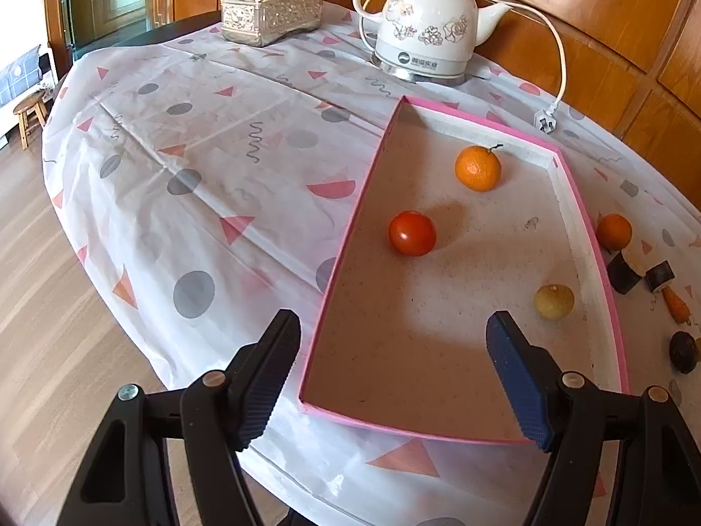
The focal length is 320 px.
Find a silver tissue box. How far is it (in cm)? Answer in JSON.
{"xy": [270, 12], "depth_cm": 40.6}
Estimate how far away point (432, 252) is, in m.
0.214
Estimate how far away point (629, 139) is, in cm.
42.7
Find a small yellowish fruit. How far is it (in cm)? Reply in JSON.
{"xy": [553, 302], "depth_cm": 18.3}
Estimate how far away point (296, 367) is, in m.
0.149
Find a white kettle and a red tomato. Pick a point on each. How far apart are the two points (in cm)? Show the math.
White kettle: pixel (425, 27), depth ≈ 36.2 cm
Red tomato: pixel (411, 233), depth ≈ 19.4 cm
Gap across the image ≈ 27.0 cm
Depth gap = 36.2 - 19.4 = 16.8 cm
Distance = sqrt(gap across the image^2 + depth gap^2) = sqrt(27.0^2 + 16.8^2) = 31.8 cm
